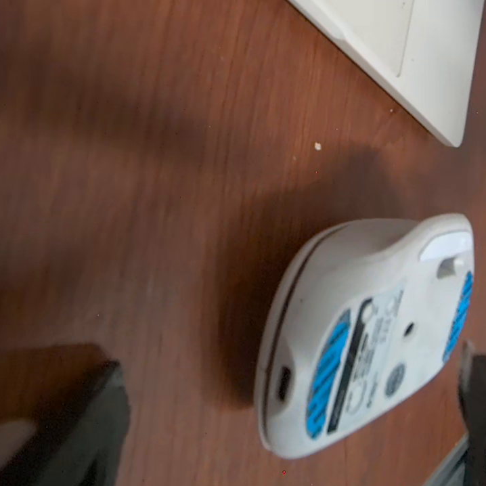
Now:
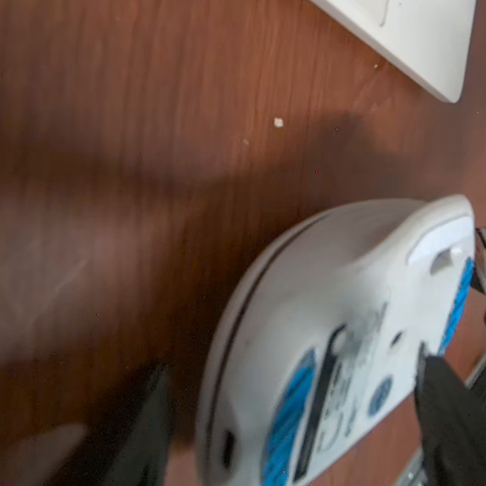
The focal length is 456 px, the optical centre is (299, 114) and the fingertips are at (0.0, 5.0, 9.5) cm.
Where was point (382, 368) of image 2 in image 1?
[397, 352]
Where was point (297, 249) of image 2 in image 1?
[335, 240]
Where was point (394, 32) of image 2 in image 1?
[407, 81]
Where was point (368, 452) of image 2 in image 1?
[383, 437]
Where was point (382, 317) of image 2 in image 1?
[398, 303]
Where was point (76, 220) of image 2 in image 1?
[186, 197]
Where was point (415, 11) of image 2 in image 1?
[426, 59]
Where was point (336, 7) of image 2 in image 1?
[363, 58]
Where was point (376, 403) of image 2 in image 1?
[392, 385]
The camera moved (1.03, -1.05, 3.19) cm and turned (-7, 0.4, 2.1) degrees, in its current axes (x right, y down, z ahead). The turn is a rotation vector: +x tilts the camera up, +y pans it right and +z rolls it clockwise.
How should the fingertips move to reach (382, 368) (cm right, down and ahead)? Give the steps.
Same point in image 1: (397, 352)
Lens distortion: small
Without the rotation = (397, 352) rotated by (7, -0.4, -2.1) degrees = (396, 281)
Shift in y = 281 - 368 = -87 px
Pixels from centre = 281 - 114 = 167 px
Depth = (focal length * move down - pixels from centre * move ahead) / shift = (456 * (-1.05) - 167 * 3.19) / (-87) = (-478.8 - 532.73) / (-87) = -1011.53 / (-87) = 11.6 cm
Right of the camera ≈ 2.1 cm
Down from the camera ≈ 6.0 cm
Offset = (right, down, depth) - fingertips = (2.1, 6.0, 11.6) - (0.0, 5.0, 9.5) = (2.1, 1.0, 2.1) cm
Between the fingers? no
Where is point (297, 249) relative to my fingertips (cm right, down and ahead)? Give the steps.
Same point in image 1: (335, 240)
Lens distortion: small
Without the rotation = (335, 240) rotated by (7, -0.4, -2.1) degrees = (334, 180)
Shift in y = 180 - 249 = -69 px
Pixels from centre = 180 - 114 = 66 px
Depth = (focal length * move down - pixels from centre * move ahead) / shift = (456 * (-1.05) - 66 * 3.19) / (-69) = (-478.8 - 210.54) / (-69) = -689.34 / (-69) = 10.0 cm
Right of the camera ≈ -0.1 cm
Down from the camera ≈ 2.8 cm
Offset = (right, down, depth) - fingertips = (-0.1, 2.8, 10.0) - (0.0, 5.0, 9.5) = (-0.1, -2.2, 0.5) cm
Between the fingers? no
